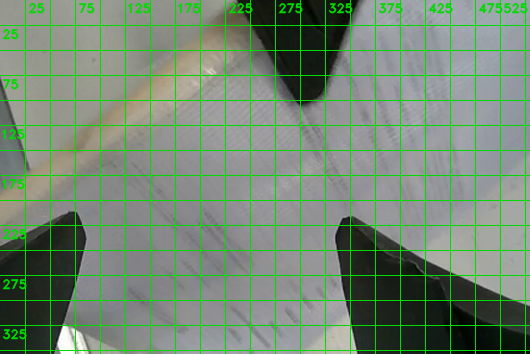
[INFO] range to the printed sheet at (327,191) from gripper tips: 130mm.
